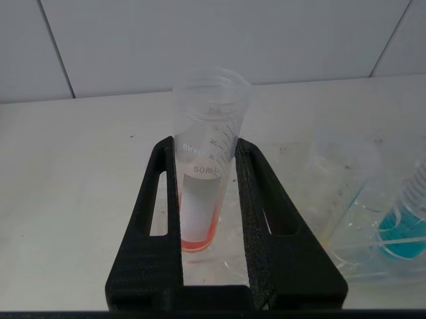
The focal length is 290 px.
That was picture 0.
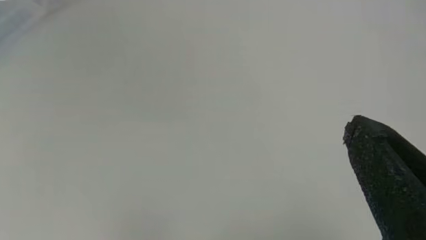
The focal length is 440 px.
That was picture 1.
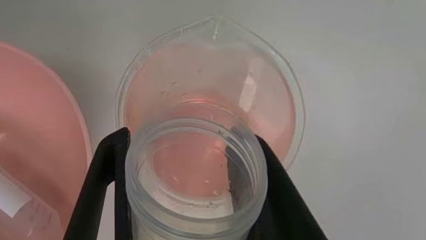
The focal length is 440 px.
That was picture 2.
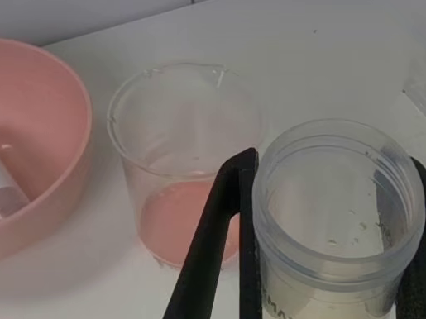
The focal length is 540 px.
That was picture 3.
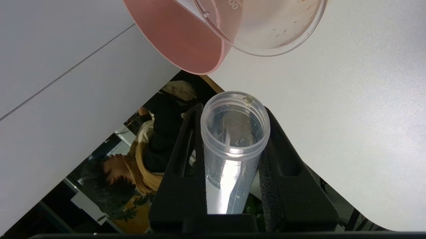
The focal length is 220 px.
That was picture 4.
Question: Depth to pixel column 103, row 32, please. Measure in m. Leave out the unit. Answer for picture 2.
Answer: 0.31

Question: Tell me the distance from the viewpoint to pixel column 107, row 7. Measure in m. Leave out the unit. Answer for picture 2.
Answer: 0.32

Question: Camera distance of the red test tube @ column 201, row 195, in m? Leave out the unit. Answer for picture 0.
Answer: 0.13

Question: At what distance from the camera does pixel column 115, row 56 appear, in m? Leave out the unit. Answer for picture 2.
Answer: 0.31

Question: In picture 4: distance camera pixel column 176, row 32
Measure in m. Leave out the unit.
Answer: 0.28

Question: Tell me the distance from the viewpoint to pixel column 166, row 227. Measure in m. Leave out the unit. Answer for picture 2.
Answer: 0.09

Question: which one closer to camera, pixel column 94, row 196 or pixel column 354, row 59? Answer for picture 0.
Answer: pixel column 94, row 196

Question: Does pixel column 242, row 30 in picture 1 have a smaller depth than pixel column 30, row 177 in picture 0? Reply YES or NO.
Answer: NO

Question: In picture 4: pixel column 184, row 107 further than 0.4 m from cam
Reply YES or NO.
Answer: YES

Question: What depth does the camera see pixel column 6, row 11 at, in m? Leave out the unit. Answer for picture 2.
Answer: 0.31

